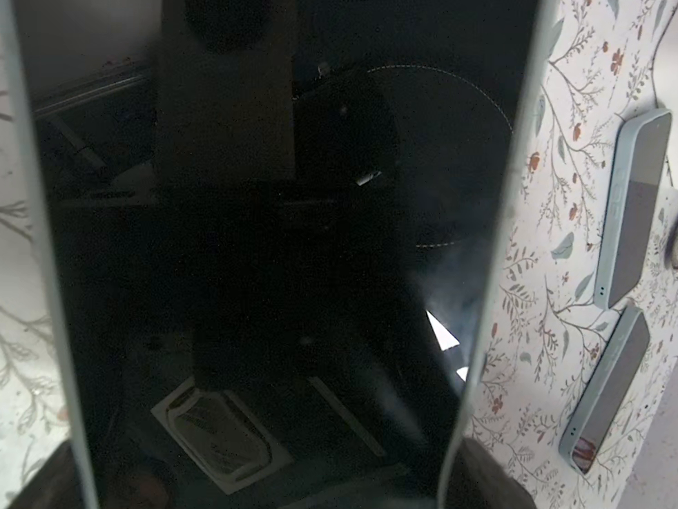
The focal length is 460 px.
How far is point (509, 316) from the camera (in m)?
0.290
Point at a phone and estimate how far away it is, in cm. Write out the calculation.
Position in the image: (621, 358)
Endpoints: (571, 465), (641, 312)
Size in pixels = √((641 − 571)² + (465 − 312)²) = 168 px
Real size ≈ 14.6 cm
Distance = focal length × real size / size in pixels = 460 × 14.6 / 168 = 40.0 cm
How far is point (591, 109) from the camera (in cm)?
29.7
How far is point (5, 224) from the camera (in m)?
0.122
